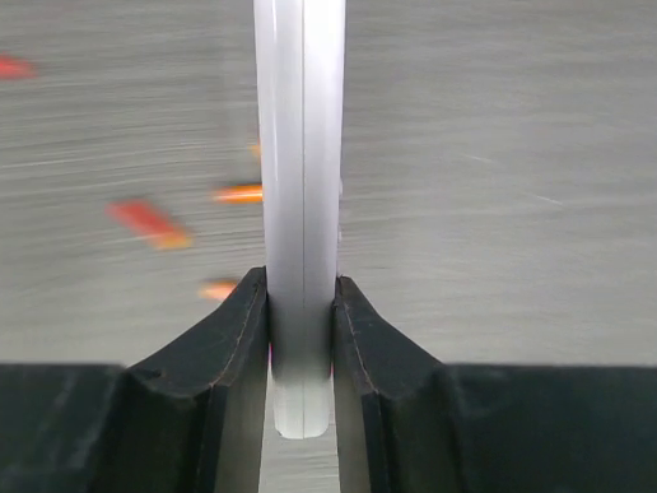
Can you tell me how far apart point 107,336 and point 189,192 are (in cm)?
10.7

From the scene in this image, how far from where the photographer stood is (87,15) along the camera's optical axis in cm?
29.1

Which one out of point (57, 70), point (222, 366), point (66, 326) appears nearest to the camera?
point (222, 366)

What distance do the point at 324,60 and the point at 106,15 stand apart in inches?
10.36

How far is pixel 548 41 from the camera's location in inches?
12.11

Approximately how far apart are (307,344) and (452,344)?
0.746 feet

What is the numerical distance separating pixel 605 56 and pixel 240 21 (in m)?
0.23

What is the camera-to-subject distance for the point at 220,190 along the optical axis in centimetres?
30.8

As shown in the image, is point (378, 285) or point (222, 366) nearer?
point (222, 366)

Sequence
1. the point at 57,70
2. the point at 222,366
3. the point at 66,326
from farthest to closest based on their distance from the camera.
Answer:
the point at 66,326, the point at 57,70, the point at 222,366

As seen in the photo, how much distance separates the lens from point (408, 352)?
0.292 ft

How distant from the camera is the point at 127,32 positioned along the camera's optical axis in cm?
29.3

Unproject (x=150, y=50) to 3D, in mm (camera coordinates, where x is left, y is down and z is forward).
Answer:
(109, -120, 295)

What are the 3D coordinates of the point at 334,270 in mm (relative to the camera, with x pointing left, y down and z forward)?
(-1, 6, 118)

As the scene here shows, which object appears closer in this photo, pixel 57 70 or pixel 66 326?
pixel 57 70

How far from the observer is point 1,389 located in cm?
3.3

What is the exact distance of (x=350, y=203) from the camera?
314mm

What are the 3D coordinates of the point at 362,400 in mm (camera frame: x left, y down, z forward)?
(-5, 23, 75)

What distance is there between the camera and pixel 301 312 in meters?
0.12

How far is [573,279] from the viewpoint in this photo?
0.33 meters

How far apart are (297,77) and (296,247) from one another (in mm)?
37

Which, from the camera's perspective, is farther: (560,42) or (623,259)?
(623,259)

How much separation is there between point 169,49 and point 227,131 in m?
0.06
